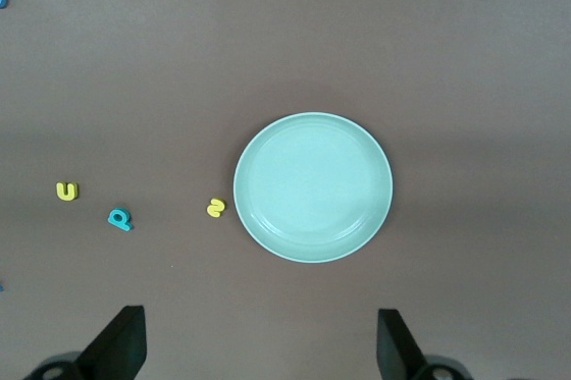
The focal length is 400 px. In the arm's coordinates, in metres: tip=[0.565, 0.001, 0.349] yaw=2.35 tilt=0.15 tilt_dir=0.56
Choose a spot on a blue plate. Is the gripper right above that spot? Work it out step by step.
Blue plate: pixel (314, 179)
Where the gripper would land: (288, 150)
Offset right in the image ≈ 0.033 m
Offset up in the image ≈ -0.039 m
Image right, in the arm's axes = (cos(yaw), sin(yaw)) = (cos(2.35), sin(2.35)) = (-0.703, 0.711)
Image up, in the arm's axes = (-sin(yaw), cos(yaw)) = (-0.711, -0.703)
Move = offset right × image right + offset up × image up = 0.033 × (-0.703, 0.711) + (-0.039) × (-0.711, -0.703) = (0.005, 0.051) m
New position = tip + move = (0.565, 0.001) + (0.005, 0.051) = (0.570, 0.052) m
Length of the move = √(0.005² + 0.051²) = 0.051 m
Lined up (within 0.02 m)? 0.051 ≥ 0.02, so no
